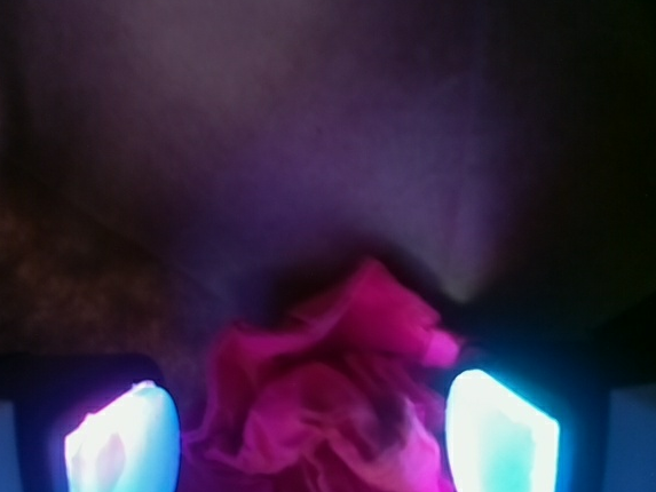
In this picture, how far from the camera is the surface at (161, 173)?
6.1 centimeters
what depth is the surface at (92, 143) at
5.8 centimeters
What's the camera's distance to the surface at (607, 291)?
6.6 centimeters
Tell me the distance from the viewpoint to the surface at (458, 208).
5.9 centimeters
The surface at (95, 254) is less than 20 centimeters from camera, true?
Yes
Tell me how far into the scene the surface at (172, 85) sits, measured from the camera.
5.1 centimeters
how about the surface at (73, 288), is it farther than 8.7 centimeters from the camera
No
I'd like to know the distance between the surface at (161, 173) and the surface at (458, 208).
4.8 centimeters
